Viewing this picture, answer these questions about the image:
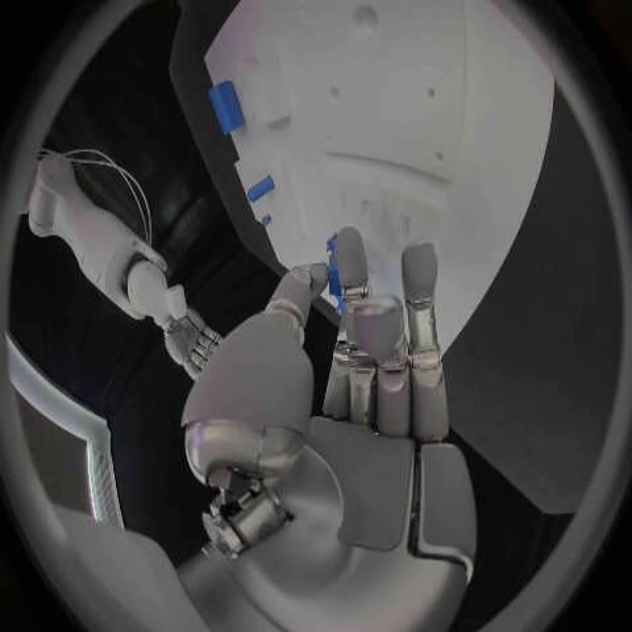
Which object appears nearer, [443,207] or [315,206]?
[443,207]

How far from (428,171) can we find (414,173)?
0.042ft

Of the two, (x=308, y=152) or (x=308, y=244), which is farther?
(x=308, y=244)

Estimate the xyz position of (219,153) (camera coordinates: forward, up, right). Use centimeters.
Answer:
(30.3, 29.8, -23.0)

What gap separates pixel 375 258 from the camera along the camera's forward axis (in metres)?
0.171

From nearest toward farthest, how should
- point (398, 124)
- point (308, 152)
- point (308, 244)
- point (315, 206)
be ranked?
1. point (398, 124)
2. point (308, 152)
3. point (315, 206)
4. point (308, 244)

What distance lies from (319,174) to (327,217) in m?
0.042

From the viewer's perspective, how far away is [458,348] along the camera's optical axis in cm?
16.4

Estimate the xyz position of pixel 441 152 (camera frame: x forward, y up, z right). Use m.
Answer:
(0.072, 0.075, 0.069)

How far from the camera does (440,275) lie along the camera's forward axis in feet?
0.429

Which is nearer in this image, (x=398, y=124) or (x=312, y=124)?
(x=398, y=124)

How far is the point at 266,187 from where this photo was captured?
20.1cm

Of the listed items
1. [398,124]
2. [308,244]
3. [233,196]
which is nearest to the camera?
[398,124]

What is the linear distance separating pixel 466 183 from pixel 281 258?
0.356m

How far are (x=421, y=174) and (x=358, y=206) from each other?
0.063m

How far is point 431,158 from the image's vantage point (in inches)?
3.09

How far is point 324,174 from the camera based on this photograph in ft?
0.497

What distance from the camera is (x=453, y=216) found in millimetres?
93

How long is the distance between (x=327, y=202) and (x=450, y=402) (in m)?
0.291

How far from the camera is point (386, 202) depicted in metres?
0.124

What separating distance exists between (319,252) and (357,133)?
0.153 m

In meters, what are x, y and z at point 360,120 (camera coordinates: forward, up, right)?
(0.093, 0.108, 0.027)

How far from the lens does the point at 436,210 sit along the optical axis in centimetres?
9.9
